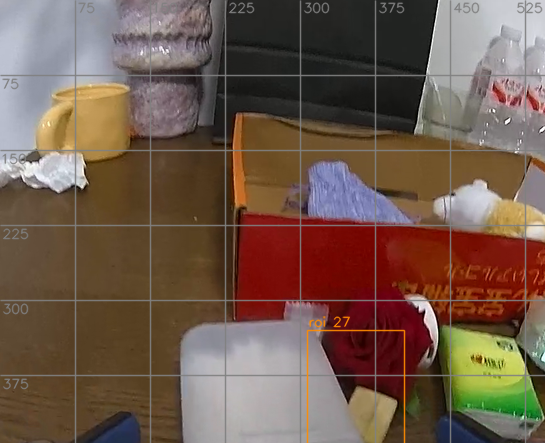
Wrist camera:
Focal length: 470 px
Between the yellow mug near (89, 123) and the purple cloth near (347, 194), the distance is 0.30 metres.
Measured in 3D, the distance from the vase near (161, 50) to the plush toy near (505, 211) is 0.43 metres.
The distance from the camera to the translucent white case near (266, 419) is 0.15 metres.
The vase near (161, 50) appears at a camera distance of 0.54 metres.
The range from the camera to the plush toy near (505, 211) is 0.33 metres.
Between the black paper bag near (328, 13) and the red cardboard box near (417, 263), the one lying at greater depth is the black paper bag.
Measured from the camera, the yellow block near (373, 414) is 0.19 metres away.
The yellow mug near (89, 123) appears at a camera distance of 0.49 metres.
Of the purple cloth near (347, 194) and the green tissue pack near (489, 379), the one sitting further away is the purple cloth.
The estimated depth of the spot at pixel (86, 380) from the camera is 0.21 metres.
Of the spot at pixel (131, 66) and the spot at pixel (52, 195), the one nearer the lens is the spot at pixel (52, 195).
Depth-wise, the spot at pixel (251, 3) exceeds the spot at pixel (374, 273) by 0.28 metres.
